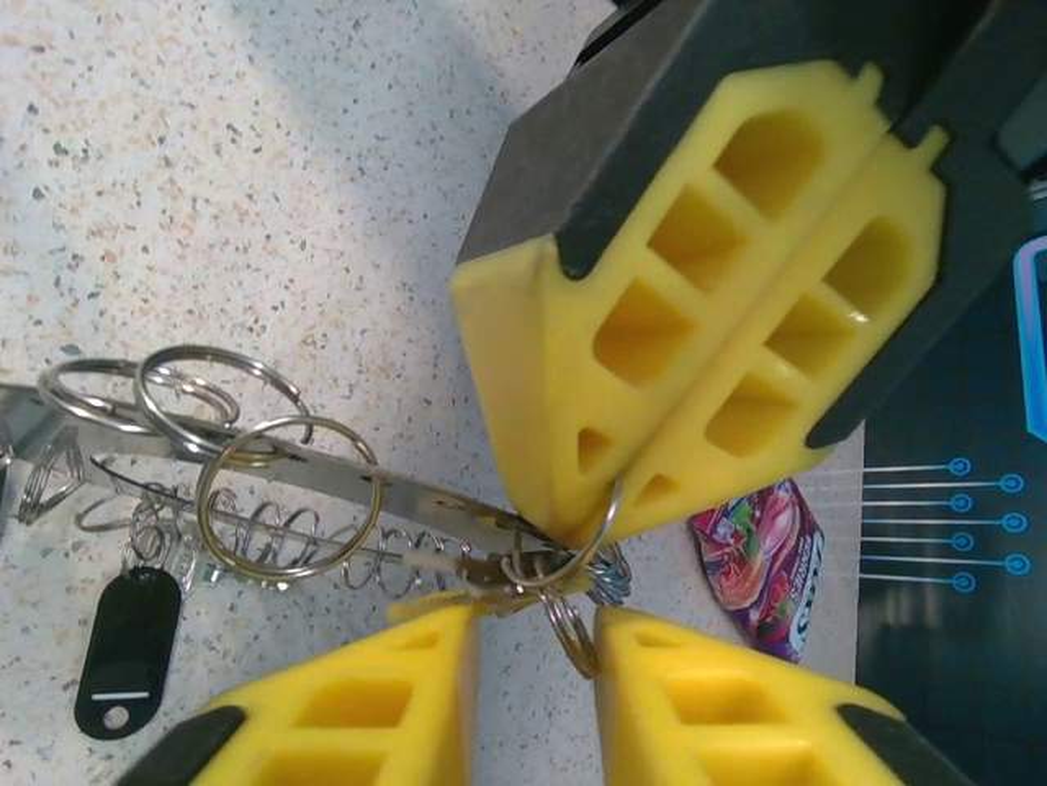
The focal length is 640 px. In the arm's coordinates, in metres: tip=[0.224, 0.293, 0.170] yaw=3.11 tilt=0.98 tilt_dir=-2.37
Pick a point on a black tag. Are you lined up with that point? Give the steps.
Black tag: pixel (123, 647)
Going straight down, the gripper lands at: (180, 576)
Gap right in the picture ~ -0.013 m
Gap up in the picture ~ -0.019 m
Picture right, in the arm's axes = (cos(yaw), sin(yaw)) = (cos(3.11), sin(3.11)) = (-1.000, 0.032)
Picture up, in the arm's axes = (-sin(yaw), cos(yaw)) = (-0.032, -1.000)
Move = gap right * picture right + gap up * picture up = -0.013 * (-1.000, 0.032) + (-0.019) * (-0.032, -1.000) = (0.014, 0.019) m
New position = tip + move = (0.224, 0.293) + (0.014, 0.019) = (0.238, 0.312) m
Length of the move = sqrt(0.014**2 + 0.019**2) = 0.024 m
Lined up (within 0.02 m)? 0.024 >= 0.02, so no
